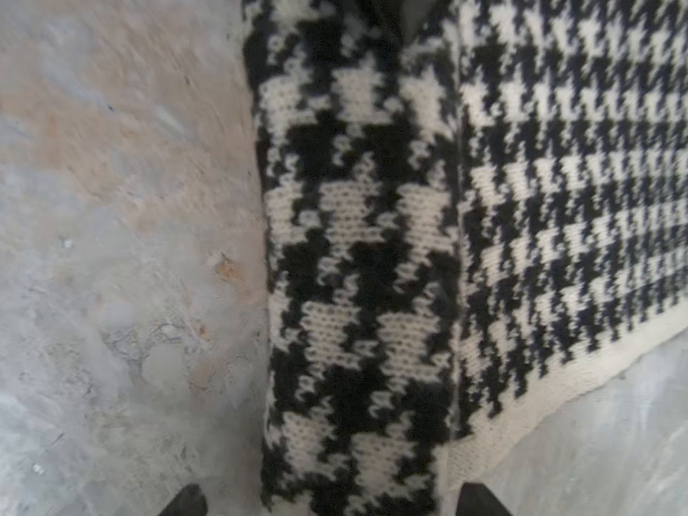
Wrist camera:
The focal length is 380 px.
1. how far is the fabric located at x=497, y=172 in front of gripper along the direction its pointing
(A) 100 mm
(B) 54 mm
(A)
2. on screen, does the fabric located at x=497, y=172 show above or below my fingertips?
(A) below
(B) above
(B)
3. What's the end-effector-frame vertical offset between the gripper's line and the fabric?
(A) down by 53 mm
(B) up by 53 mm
(B)
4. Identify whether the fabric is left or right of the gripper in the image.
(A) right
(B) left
(A)
